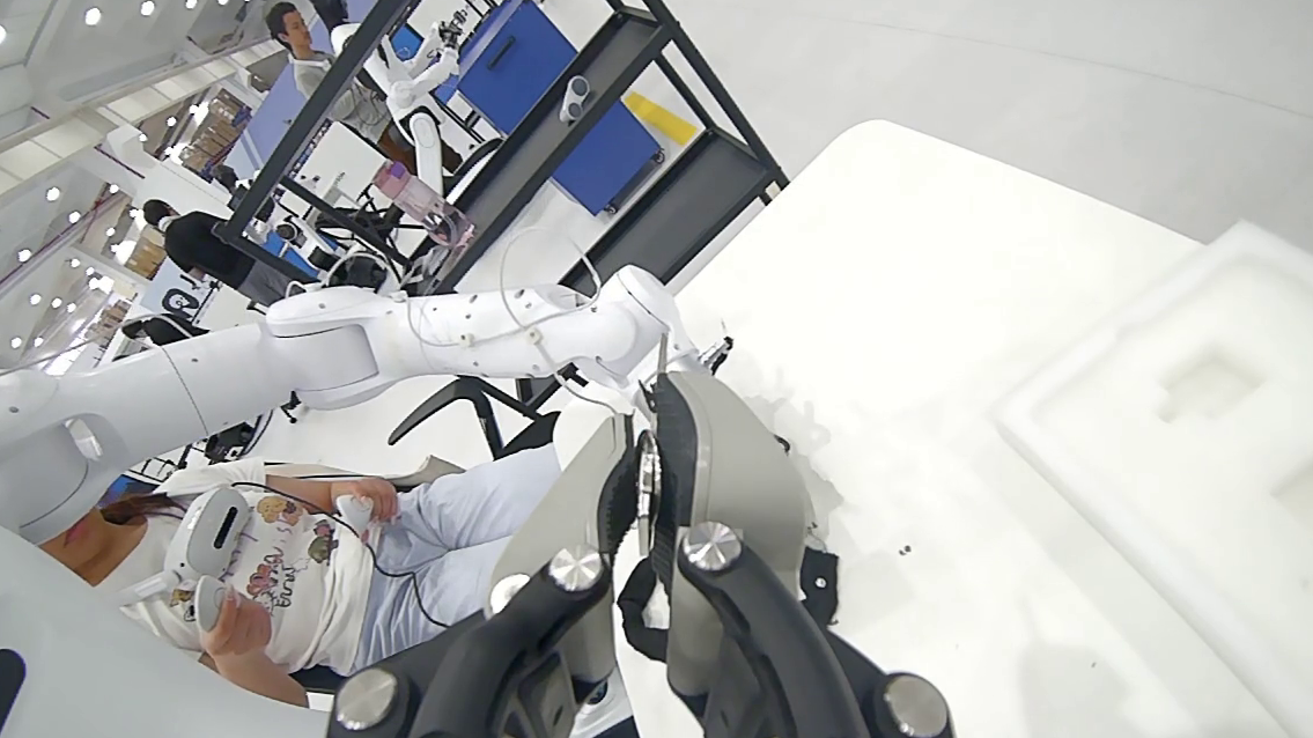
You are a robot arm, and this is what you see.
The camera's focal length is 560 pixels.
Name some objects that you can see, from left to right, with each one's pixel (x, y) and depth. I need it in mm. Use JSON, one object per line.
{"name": "white VR headset", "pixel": [205, 543], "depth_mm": 742}
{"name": "black office chair", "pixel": [478, 392], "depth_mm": 1084}

